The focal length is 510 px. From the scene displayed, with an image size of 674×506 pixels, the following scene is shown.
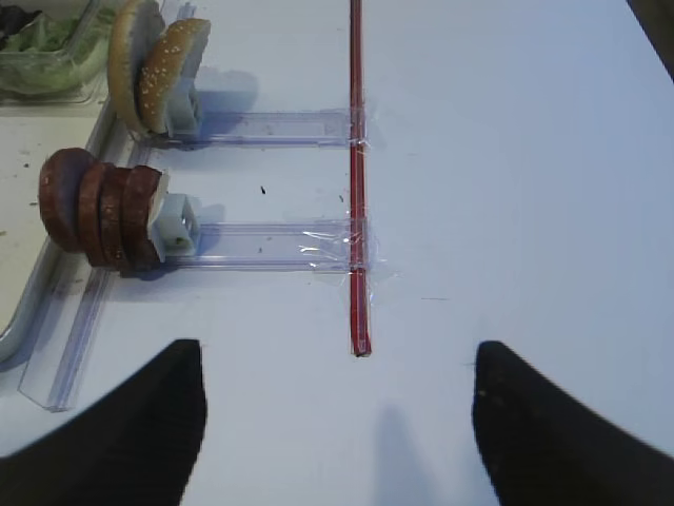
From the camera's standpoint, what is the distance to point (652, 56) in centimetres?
46.3

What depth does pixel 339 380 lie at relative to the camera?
0.292 meters

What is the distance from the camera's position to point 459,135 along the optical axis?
40.7 cm

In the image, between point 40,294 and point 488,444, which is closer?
point 488,444

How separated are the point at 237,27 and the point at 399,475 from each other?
0.417 m

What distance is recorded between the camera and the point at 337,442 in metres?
0.273

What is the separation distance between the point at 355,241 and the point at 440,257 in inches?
2.27

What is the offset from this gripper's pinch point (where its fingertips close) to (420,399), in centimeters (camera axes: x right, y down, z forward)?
(4.5, 5.7, 16.6)

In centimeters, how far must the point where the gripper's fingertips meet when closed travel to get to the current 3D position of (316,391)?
17.8

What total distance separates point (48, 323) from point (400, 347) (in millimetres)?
214

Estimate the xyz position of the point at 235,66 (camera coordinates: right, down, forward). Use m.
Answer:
(-0.093, -0.152, 0.461)

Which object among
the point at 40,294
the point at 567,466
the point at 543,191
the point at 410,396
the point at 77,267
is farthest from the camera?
the point at 543,191

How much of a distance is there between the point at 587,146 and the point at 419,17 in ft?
0.691

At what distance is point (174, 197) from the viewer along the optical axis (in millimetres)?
317

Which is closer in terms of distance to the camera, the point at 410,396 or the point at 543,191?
the point at 410,396

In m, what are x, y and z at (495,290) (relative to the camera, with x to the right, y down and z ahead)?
(0.098, 0.034, 0.325)

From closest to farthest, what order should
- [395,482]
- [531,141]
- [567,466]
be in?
1. [567,466]
2. [395,482]
3. [531,141]

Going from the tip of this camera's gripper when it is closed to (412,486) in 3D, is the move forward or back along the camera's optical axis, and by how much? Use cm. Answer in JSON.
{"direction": "forward", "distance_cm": 14.1}

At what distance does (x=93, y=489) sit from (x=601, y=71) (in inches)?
19.51

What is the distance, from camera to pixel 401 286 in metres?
0.328

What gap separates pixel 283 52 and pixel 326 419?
334mm

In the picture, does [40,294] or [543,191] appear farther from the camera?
[543,191]

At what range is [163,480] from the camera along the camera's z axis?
0.315 feet

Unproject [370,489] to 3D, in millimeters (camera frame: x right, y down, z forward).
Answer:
(15, 126, 259)

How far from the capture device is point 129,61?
0.338m

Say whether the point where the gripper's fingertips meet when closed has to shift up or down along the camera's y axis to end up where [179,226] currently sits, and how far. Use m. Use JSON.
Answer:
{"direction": "up", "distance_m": 0.040}

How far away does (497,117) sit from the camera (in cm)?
41.8
